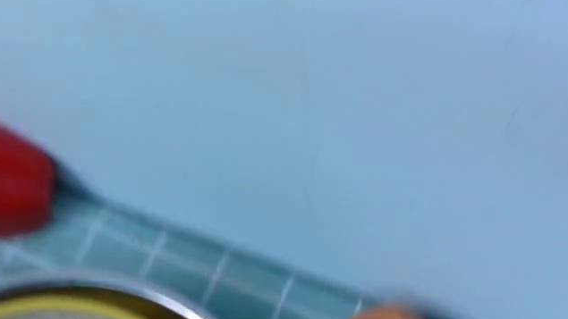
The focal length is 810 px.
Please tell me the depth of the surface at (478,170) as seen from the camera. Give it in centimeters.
39.1 cm
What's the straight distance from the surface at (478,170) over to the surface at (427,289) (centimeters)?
13.8 cm
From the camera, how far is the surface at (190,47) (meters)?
0.397 m
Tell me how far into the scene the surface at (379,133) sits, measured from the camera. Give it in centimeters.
39.8 cm
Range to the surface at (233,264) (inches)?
21.9 in
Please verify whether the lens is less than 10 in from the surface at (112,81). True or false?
false
